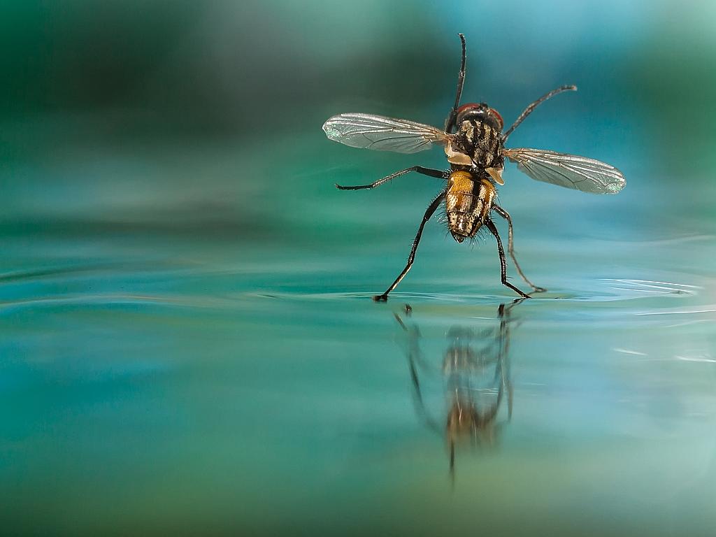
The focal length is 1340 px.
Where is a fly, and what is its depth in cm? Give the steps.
Pixel: (471, 167)
Edges: (323, 128), (619, 190)
Apparent size = √((619 - 323)² + (190 - 128)²) = 302 px
Physical size ≈ 1.4 cm
Distance = focal length · physical size / apparent size = 1340 · 1.4 / 302 = 6.2 cm
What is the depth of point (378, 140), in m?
0.06
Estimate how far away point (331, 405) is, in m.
0.04
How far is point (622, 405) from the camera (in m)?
0.05
